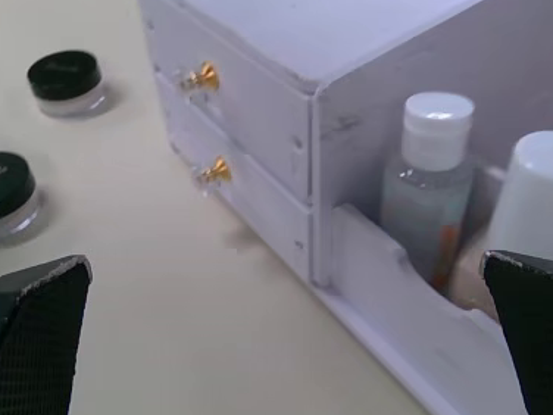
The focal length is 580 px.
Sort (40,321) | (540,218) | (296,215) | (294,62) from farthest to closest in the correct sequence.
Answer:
1. (296,215)
2. (294,62)
3. (540,218)
4. (40,321)

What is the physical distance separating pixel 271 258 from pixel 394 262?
3.83 inches

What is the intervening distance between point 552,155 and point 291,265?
0.138 meters

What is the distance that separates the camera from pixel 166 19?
0.282 metres

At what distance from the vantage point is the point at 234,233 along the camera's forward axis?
0.313 meters

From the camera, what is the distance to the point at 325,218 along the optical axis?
0.781 ft

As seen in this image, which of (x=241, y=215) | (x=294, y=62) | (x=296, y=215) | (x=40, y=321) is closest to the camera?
(x=40, y=321)

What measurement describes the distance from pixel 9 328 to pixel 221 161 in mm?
233

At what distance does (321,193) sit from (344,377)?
3.27 inches

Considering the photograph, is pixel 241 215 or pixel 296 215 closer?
pixel 296 215

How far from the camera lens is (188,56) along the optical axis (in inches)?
10.89

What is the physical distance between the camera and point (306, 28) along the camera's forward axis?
22.6 cm

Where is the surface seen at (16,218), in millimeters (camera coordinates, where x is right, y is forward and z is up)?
(-147, 319, -6)

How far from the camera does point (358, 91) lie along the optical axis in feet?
0.672

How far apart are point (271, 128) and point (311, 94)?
1.40 inches

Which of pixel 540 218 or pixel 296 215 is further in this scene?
pixel 296 215

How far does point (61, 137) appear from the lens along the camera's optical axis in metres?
0.391

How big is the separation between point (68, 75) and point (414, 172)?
29.0 centimetres

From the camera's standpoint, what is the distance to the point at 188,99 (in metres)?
0.298

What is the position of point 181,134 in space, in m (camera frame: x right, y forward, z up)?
(-0.055, 0.334, 0.042)

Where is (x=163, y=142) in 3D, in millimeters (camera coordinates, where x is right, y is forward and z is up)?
(-75, 381, 44)

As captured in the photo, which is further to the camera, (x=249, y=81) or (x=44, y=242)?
(x=44, y=242)

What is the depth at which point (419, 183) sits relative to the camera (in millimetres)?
211
